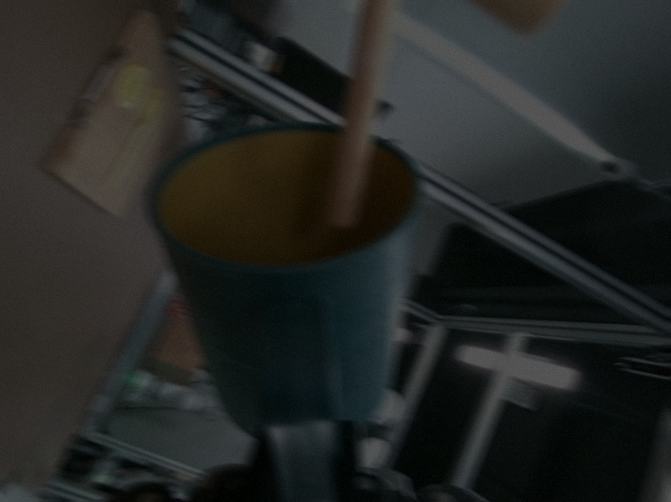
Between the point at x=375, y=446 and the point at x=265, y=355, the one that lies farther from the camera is the point at x=375, y=446.
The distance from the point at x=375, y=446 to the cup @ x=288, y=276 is 109.9 centimetres.
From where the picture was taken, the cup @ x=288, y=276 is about 10.9 centimetres away.
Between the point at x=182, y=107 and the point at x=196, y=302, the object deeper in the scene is the point at x=182, y=107.
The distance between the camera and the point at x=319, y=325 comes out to 10.9 centimetres.
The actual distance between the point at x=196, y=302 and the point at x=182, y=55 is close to 71.7 centimetres.
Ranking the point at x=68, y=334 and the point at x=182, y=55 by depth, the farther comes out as the point at x=68, y=334.
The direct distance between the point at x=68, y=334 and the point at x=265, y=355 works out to 106.0 centimetres.
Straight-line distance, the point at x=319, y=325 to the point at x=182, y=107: 101.3 centimetres.
